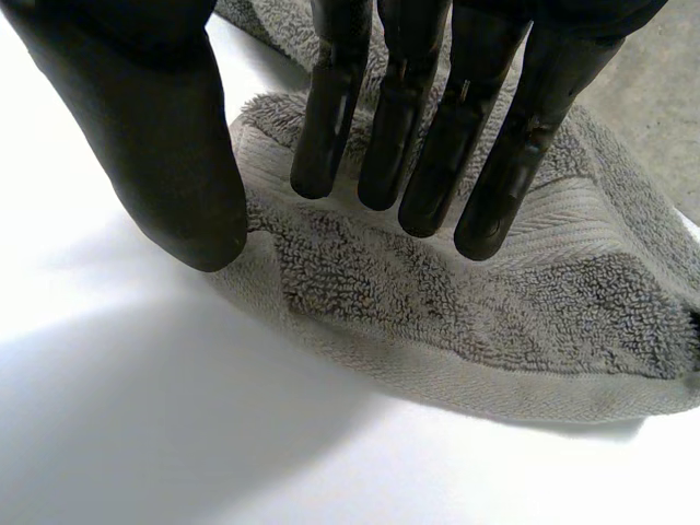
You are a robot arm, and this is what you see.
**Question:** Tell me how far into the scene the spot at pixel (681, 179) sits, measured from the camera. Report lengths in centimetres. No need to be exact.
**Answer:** Somewhere near 57 centimetres.

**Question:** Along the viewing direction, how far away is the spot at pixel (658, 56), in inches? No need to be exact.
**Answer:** Estimated at 22 inches.

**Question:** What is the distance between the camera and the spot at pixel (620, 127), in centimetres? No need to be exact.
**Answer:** That's 61 centimetres.

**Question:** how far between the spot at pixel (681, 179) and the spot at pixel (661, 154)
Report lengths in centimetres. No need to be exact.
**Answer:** The distance is about 4 centimetres.

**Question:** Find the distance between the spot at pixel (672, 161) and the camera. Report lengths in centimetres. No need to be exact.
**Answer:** Close to 57 centimetres.

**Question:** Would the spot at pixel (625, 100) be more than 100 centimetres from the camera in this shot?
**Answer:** No.

